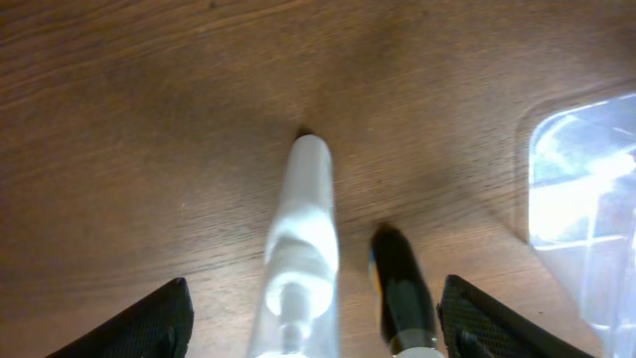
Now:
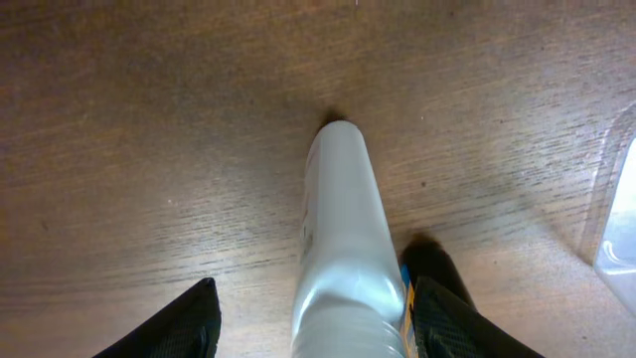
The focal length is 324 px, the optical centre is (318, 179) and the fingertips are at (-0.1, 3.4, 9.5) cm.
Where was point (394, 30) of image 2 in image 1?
[341, 67]
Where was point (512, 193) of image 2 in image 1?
[451, 185]
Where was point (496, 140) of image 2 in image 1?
[430, 144]
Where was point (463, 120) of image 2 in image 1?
[402, 130]
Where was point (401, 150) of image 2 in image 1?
[359, 155]
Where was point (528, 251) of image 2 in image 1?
[474, 234]
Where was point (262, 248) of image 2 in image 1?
[258, 241]
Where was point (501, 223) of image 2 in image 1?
[447, 211]
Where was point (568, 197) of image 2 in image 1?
[496, 186]
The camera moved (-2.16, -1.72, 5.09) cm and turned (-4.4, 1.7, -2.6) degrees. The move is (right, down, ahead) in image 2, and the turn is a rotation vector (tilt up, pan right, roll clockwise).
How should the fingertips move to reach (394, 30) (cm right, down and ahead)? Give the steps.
Same point in image 1: (341, 67)
Lens distortion: small
Without the rotation = (341, 67) rotated by (4.4, -1.7, 2.6) degrees = (338, 40)
Disparity in x = 338 - 394 = -56 px
Pixels from centre = 338 - 318 = 20 px
Depth = (focal length * move right - pixels from centre * move ahead) / disparity = (324 * (-2.16) - 20 * 5.09) / (-56) = (-699.84 - 101.8) / (-56) = -801.64 / (-56) = 14.3 cm
Right of the camera = (x - centre x) * depth / focal length = (394 - 318) * 14.3 / 324 = 3.4 cm
Down from the camera = (y - centre y) * depth / focal length = (30 - 179) * 14.3 / 324 = -6.6 cm
Offset = (right, down, depth) - fingertips = (3.4, -6.6, 14.3) - (-0.1, 3.4, 9.5) = (3.5, -10.0, 4.8) cm
Is that point where the fingertips would close? no
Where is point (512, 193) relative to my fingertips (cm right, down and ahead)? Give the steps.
Same point in image 1: (451, 185)
Lens distortion: small
Without the rotation = (451, 185) rotated by (4.4, -1.7, 2.6) degrees = (440, 166)
Disparity in x = 440 - 512 = -72 px
Pixels from centre = 440 - 318 = 122 px
Depth = (focal length * move right - pixels from centre * move ahead) / disparity = (324 * (-2.16) - 122 * 5.09) / (-72) = (-699.84 - 620.98) / (-72) = -1320.82 / (-72) = 18.3 cm
Right of the camera = (x - centre x) * depth / focal length = (512 - 318) * 18.3 / 324 = 11.0 cm
Down from the camera = (y - centre y) * depth / focal length = (193 - 179) * 18.3 / 324 = 0.8 cm
Offset = (right, down, depth) - fingertips = (11.0, 0.8, 18.3) - (-0.1, 3.4, 9.5) = (11.1, -2.6, 8.8) cm
Is that point where the fingertips would close? no
